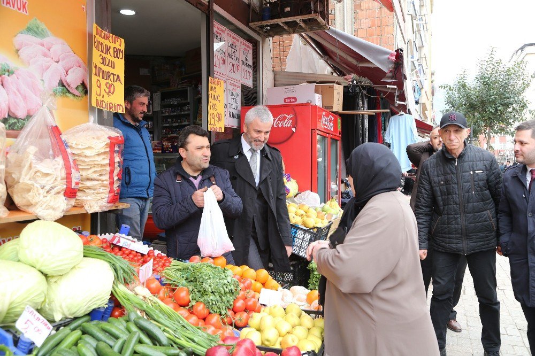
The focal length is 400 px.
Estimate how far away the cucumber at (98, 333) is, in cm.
182.6
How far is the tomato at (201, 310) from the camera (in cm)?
251.6
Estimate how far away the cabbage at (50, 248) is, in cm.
189.0
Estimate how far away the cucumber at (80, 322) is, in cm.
190.2
